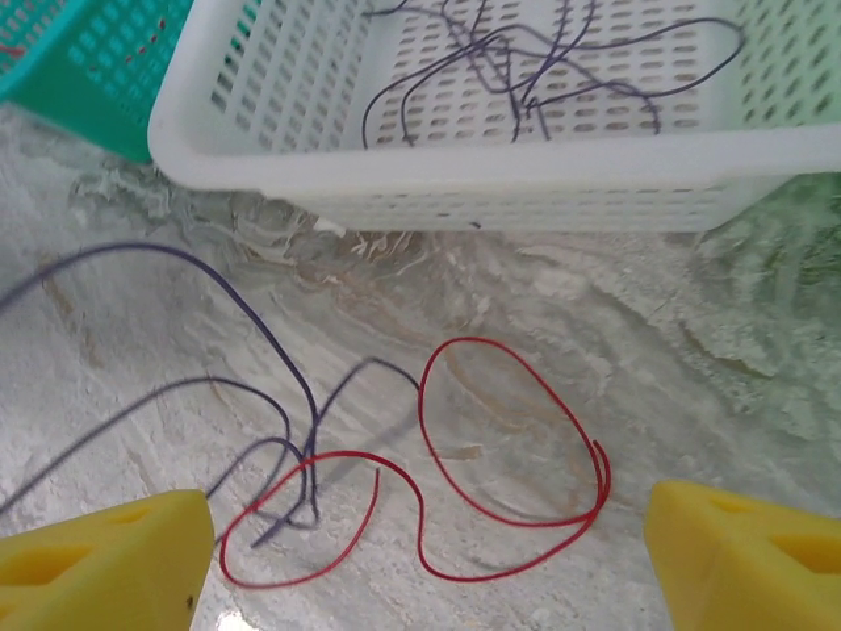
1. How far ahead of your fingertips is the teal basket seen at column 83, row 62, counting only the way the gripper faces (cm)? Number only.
23.8
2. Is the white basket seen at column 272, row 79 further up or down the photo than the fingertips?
up
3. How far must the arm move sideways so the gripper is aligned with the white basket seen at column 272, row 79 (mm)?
left by 73
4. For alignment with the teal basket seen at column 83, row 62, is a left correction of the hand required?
yep
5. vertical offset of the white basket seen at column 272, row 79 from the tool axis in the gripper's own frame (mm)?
up by 70
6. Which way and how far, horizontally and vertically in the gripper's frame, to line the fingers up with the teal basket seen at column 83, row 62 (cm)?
left by 18.3, up by 7.9
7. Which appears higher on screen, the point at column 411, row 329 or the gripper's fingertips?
the point at column 411, row 329
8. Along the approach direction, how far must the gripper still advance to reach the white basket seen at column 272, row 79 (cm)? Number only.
20.3
